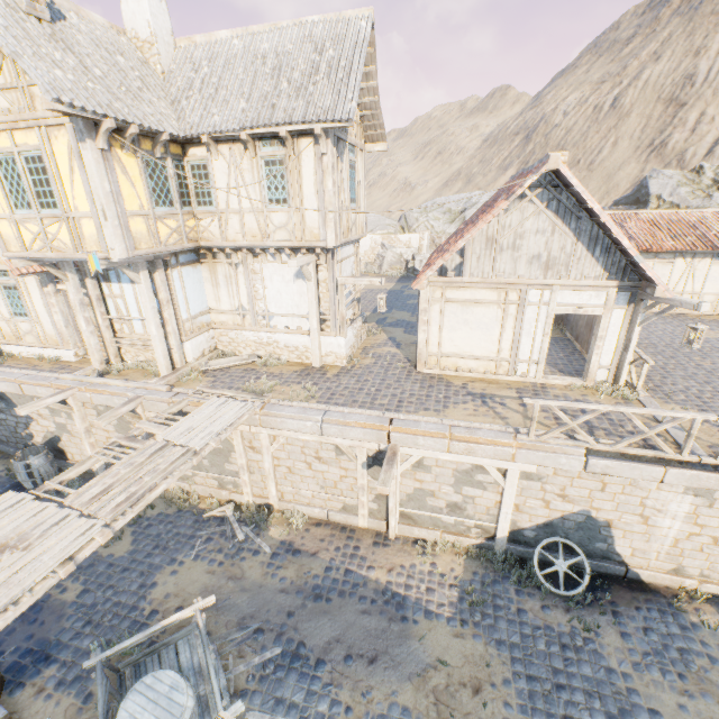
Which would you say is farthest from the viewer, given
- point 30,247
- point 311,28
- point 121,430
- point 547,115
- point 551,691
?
point 547,115

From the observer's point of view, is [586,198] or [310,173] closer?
[586,198]

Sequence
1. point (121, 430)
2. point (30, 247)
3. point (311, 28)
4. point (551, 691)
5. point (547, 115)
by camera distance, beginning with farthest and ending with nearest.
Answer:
point (547, 115) > point (121, 430) > point (311, 28) > point (30, 247) > point (551, 691)

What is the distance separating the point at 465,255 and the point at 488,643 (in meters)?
9.15

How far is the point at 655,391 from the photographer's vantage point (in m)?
10.3

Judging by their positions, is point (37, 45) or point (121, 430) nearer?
point (37, 45)

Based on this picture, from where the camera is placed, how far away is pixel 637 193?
27375 mm

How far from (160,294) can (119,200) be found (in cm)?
300

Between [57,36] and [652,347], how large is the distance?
1981 cm

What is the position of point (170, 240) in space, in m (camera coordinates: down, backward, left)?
(-3.44, -10.44, 5.50)

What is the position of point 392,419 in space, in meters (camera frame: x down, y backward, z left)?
(1.51, -9.02, -0.83)

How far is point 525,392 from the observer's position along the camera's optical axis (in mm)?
10438

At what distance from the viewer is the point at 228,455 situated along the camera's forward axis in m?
10.6

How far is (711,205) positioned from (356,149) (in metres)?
24.6

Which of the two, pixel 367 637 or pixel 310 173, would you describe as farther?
pixel 310 173

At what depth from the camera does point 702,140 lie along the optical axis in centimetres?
3850

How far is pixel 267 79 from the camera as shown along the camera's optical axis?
32.7 ft

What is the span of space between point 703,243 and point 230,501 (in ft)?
71.2

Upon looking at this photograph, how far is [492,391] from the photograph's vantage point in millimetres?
10539

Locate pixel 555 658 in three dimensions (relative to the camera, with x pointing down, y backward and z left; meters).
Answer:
(5.95, -7.15, -3.90)

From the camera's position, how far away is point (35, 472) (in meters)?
11.8

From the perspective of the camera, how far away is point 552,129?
5838cm

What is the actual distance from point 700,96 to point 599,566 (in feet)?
199
